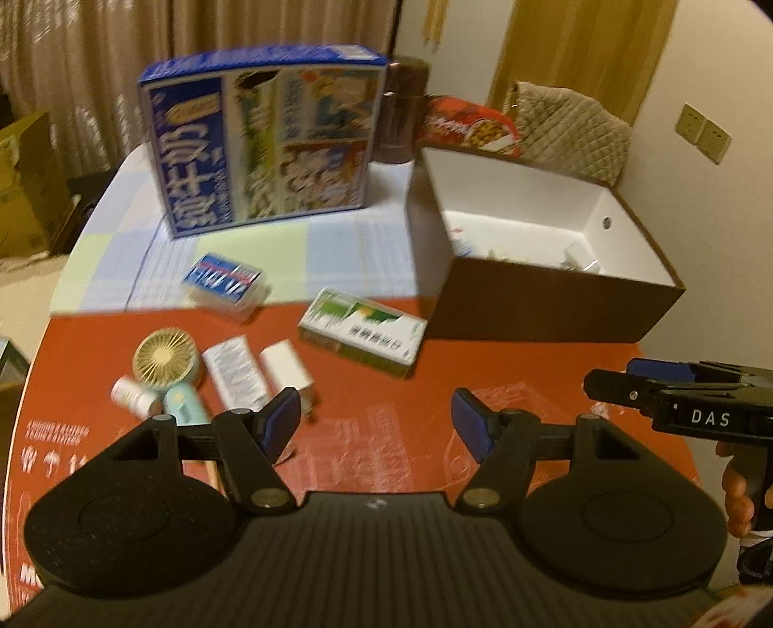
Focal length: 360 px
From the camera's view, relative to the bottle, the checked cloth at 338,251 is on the right.
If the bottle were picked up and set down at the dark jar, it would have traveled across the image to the right.
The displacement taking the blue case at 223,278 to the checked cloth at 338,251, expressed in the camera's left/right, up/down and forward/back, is 11.2 cm right, 4.0 cm up and 9.7 cm forward.
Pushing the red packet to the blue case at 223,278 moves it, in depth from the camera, closer
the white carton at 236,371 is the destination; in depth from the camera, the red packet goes closer
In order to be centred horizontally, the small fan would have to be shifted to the right.
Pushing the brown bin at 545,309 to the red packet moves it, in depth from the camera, farther
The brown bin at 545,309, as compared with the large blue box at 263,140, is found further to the right in the image.
